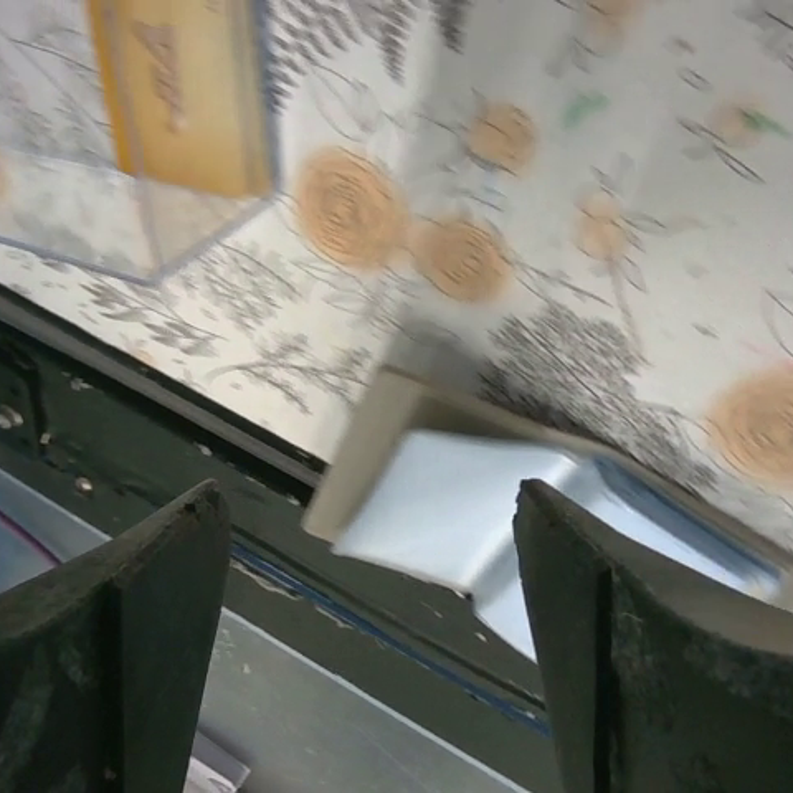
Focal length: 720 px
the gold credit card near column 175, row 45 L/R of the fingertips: left
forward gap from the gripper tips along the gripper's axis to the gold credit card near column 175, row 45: 140 millimetres
